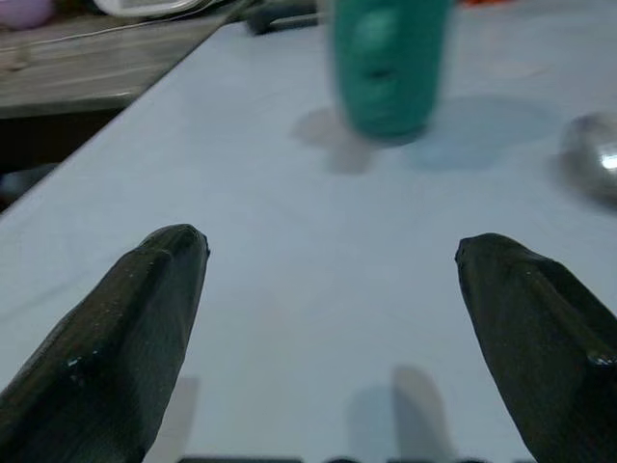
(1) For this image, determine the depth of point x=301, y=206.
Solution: 200 millimeters.
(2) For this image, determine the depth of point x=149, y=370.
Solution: 67 millimeters.
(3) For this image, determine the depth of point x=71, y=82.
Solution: 449 millimeters.
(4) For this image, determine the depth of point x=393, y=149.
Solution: 224 millimeters.
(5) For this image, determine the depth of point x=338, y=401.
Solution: 121 millimeters.
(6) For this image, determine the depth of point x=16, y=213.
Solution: 247 millimeters.
